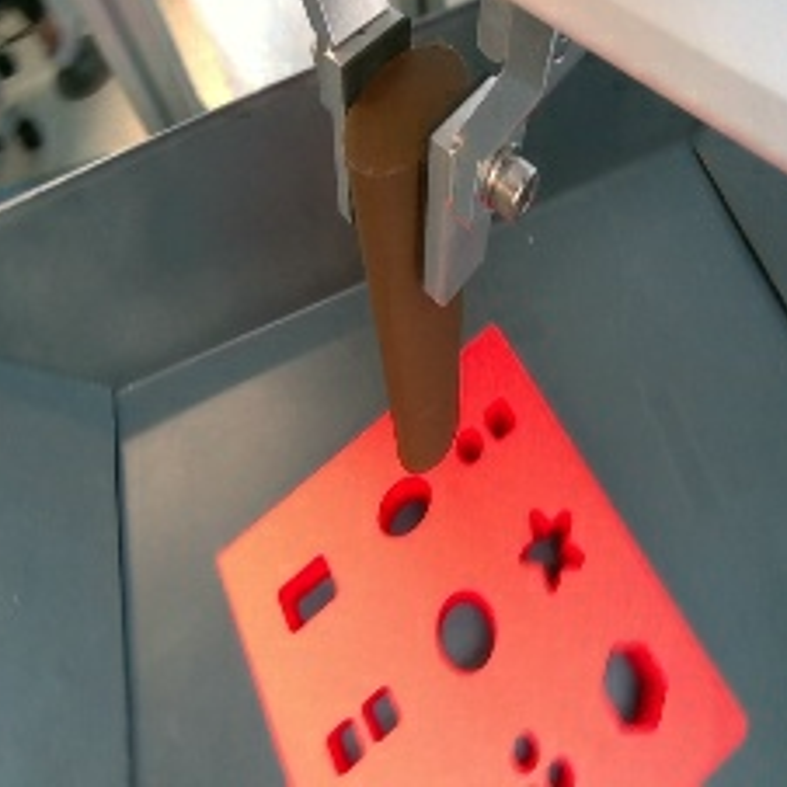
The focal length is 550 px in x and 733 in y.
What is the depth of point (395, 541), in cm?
34.8
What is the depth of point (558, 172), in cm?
46.1
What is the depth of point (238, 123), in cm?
37.4
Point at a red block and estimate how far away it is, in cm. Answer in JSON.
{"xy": [475, 618], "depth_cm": 36.6}
